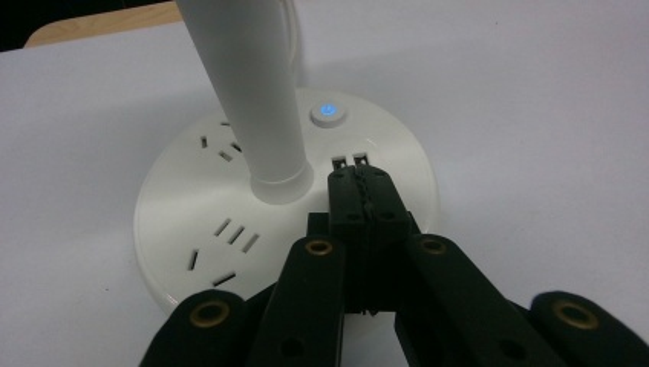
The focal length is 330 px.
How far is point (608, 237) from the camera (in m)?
0.136
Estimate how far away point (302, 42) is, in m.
0.245
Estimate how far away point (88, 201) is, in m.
0.171
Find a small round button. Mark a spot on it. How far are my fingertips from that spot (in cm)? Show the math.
Where the fingertips would meet: pixel (352, 205), depth ≈ 11.4 cm
Small round button: pixel (328, 110), depth ≈ 14.7 cm
Forward = object depth - fingertip depth = 14.7 - 11.4 = 3.3 cm
Right of the fingertips ≈ -0.8 cm
Down from the fingertips ≈ -4.0 cm
Straight-line distance = √(forward² + right² + down²) = √(3.3² + (-0.8)² + (-4.0)²) = 5.2 cm
